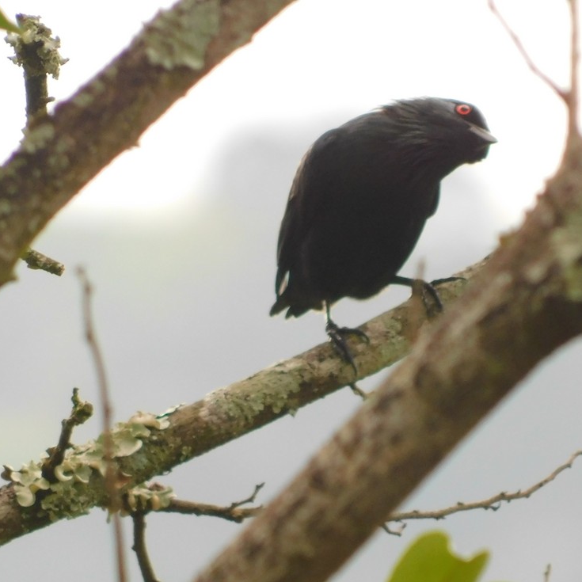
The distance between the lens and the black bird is 81.6 cm.
